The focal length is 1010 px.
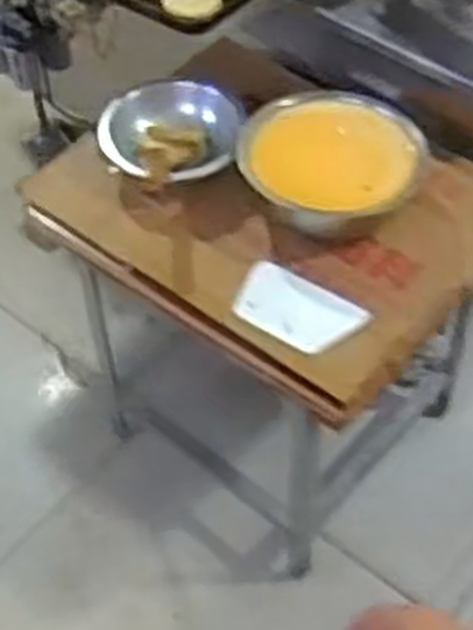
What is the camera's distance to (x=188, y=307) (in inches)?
47.37

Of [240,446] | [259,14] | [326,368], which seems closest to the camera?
[326,368]

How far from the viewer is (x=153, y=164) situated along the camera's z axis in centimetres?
128.8

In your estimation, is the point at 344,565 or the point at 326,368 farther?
the point at 344,565

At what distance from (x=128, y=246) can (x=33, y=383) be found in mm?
612

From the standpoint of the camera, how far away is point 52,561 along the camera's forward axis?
1.68 meters

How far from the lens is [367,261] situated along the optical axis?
4.128ft

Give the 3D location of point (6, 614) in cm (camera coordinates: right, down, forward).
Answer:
(-35.7, 46.5, 159.8)

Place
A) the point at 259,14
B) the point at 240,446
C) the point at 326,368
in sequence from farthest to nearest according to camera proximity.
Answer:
1. the point at 240,446
2. the point at 259,14
3. the point at 326,368

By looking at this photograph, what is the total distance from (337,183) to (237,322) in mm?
220

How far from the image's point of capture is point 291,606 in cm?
147.5

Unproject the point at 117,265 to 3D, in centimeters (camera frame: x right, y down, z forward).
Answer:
(-14.8, -6.2, 128.2)

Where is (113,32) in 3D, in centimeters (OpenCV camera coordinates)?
(-21.1, -48.8, 176.8)

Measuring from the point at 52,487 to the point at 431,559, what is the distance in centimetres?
65.1

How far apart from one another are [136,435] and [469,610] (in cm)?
61.3

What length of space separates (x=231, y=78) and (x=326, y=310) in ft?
1.79

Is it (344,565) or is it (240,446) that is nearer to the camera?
(344,565)

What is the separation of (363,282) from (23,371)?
81.4 cm

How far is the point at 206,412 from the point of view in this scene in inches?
68.68

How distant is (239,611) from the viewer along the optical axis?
1.48m

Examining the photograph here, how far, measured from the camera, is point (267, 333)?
1153 mm

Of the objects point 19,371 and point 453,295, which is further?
point 19,371

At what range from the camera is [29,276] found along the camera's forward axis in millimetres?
2133
